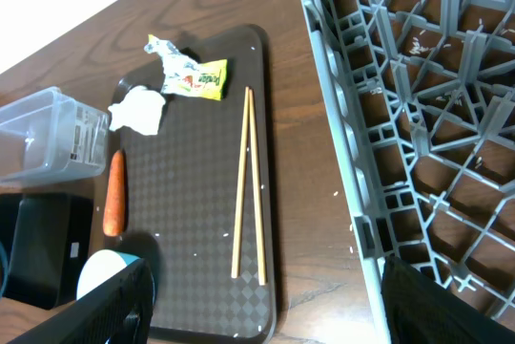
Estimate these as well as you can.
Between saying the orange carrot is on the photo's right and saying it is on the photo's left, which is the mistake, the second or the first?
the first
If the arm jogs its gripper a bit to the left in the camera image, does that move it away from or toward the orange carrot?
toward
